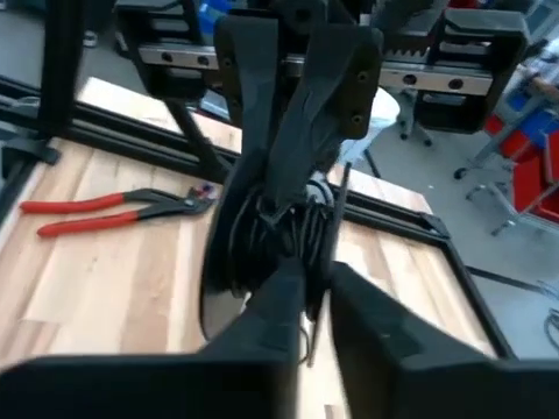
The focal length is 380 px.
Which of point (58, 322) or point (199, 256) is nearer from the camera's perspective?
point (58, 322)

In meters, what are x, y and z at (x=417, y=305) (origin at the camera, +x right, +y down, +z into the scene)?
(0.225, 0.157, 0.612)

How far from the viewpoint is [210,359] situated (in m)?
0.035

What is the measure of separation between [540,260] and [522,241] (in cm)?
19.1

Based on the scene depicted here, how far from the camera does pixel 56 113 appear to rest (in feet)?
1.602

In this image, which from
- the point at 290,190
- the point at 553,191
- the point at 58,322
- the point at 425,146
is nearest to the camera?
the point at 290,190

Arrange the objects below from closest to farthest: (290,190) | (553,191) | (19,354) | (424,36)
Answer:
(290,190) → (424,36) → (19,354) → (553,191)

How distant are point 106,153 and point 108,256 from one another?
0.597ft

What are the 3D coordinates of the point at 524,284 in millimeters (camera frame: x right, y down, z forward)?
(1678, 514, 2557)

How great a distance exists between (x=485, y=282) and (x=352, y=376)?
2634 mm

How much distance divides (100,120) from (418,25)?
50.9cm

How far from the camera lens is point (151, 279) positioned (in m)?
0.426

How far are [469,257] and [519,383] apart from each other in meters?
2.759

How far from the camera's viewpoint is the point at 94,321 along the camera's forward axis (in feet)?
1.202

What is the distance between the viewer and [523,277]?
263.1 centimetres

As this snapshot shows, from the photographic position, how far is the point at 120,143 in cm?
53.4

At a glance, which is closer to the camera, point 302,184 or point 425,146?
point 302,184

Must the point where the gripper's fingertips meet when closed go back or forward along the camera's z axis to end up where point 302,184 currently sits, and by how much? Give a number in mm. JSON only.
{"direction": "forward", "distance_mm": 31}

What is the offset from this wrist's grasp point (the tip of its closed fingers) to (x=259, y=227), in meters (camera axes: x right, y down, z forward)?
(-0.018, -0.013, 0.017)

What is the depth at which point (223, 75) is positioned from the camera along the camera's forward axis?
17.4cm

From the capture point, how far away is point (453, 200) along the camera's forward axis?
2.995m

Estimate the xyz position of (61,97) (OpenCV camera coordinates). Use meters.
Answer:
(-0.276, -0.142, 0.474)

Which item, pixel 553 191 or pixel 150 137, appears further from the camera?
pixel 553 191

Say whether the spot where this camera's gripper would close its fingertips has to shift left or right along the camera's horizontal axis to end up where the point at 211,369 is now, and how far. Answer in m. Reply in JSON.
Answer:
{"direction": "left", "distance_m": 0.017}

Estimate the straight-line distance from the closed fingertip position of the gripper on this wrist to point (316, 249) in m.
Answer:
0.012

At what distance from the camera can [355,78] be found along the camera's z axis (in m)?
0.159

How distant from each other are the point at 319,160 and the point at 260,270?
0.200ft
